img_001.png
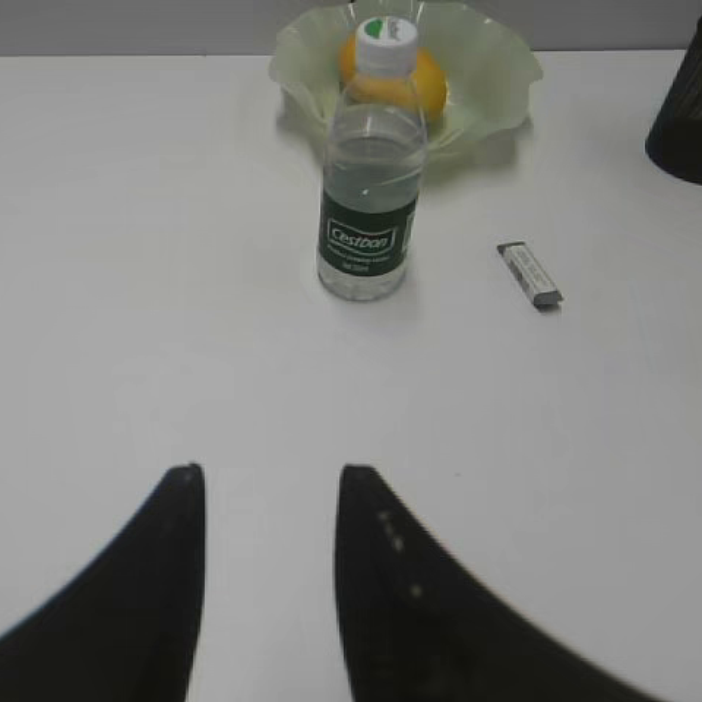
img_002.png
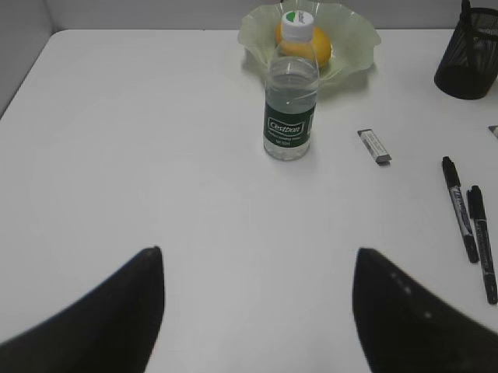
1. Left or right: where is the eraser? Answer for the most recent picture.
right
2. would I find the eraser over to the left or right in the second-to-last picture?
right
